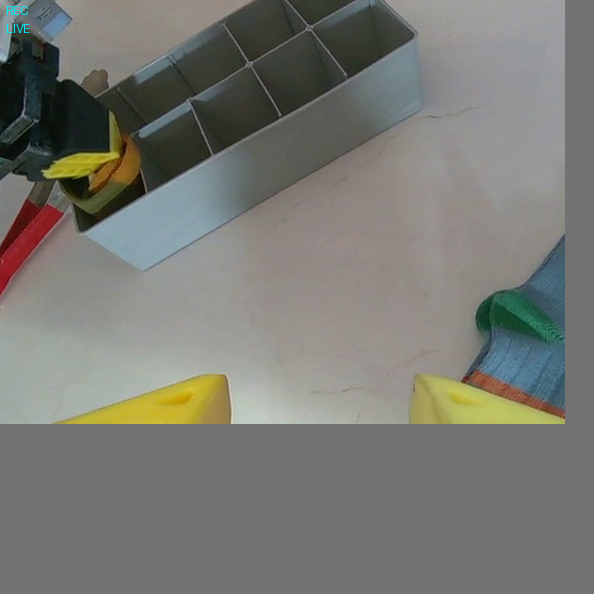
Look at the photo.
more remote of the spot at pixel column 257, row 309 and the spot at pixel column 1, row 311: The spot at pixel column 1, row 311
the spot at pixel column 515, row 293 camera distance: 0.286 m
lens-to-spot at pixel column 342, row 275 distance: 0.355 m
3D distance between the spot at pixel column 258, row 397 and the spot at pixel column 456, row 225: 0.197 m
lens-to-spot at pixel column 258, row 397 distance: 0.329 m
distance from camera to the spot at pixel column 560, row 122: 0.353 m
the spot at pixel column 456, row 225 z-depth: 0.341 m
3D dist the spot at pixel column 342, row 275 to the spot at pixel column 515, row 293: 0.127 m
